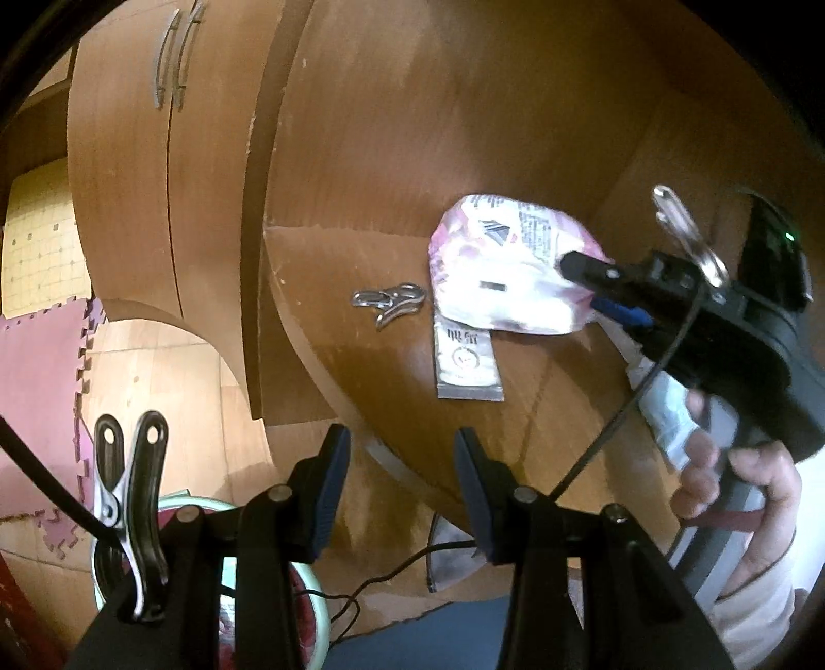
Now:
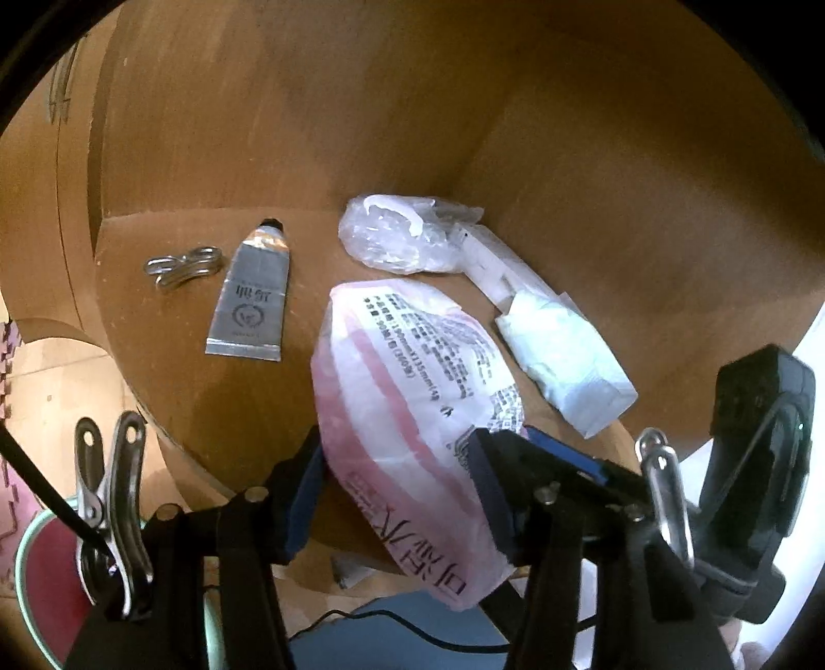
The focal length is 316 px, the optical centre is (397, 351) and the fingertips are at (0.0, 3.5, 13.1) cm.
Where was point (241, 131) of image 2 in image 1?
[422, 161]
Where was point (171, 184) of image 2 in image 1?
[345, 202]
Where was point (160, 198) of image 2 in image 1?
[331, 215]
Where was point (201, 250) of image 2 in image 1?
[403, 286]
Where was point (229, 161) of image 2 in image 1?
[407, 190]
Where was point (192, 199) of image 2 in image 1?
[364, 221]
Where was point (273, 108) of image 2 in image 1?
[454, 142]
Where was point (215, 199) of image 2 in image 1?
[387, 225]
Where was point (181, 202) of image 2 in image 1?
[353, 222]
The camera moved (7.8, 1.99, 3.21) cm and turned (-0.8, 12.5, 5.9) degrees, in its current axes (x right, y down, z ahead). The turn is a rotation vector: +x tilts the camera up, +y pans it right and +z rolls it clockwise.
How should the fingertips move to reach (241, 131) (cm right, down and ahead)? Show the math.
In image 1: (422, 161)
Lens distortion: too large to triangulate
Depth by eye ≈ 17.7 cm
Right of the camera ≈ -12.0 cm
Down from the camera ≈ -16.9 cm
Offset = (right, down, depth) - fingertips = (-12.0, -16.9, 17.7) - (0.0, 3.5, 13.1) = (-12.0, -20.4, 4.6) cm
Is that point where the fingertips would close? no
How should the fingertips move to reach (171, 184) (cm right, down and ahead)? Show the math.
In image 1: (345, 202)
Lens distortion: too large to triangulate
Depth by eye ≈ 17.4 cm
Right of the camera ≈ -17.6 cm
Down from the camera ≈ -13.0 cm
Offset = (right, down, depth) - fingertips = (-17.6, -13.0, 17.4) - (0.0, 3.5, 13.1) = (-17.6, -16.5, 4.3) cm
Is that point where the fingertips would close? no
